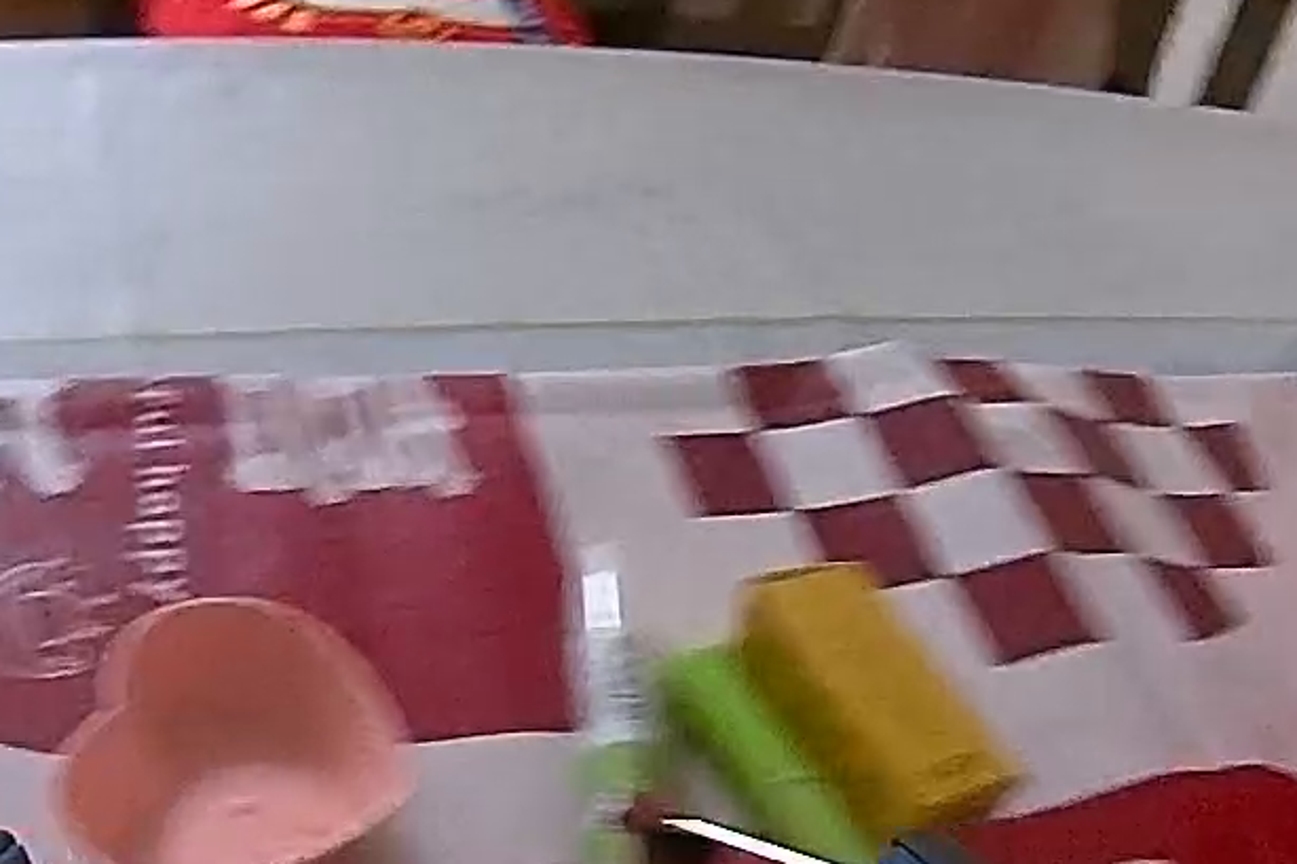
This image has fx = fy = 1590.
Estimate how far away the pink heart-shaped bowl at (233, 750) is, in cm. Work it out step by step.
Actual size ≈ 7.2 cm
Opposite edges: (52, 797), (394, 703)
Apparent size = √((394 − 52)² + (797 − 703)²) = 355 px
Distance = focal length × actual size / apparent size = 1590 × 7.2 / 355 = 32.2 cm
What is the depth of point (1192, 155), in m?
0.659
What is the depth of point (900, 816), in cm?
31.4
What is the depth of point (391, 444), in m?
0.418
